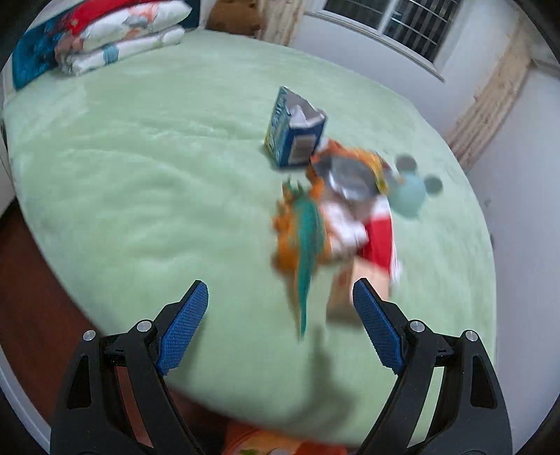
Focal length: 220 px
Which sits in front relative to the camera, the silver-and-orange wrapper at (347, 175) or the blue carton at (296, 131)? the silver-and-orange wrapper
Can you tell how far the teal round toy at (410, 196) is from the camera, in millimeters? 248 mm
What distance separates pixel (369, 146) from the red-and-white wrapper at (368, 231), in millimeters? 268 mm
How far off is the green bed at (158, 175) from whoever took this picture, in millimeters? 188 mm
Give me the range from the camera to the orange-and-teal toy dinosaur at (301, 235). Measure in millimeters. 145 mm
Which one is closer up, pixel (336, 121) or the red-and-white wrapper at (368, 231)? the red-and-white wrapper at (368, 231)
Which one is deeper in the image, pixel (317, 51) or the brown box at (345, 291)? pixel (317, 51)
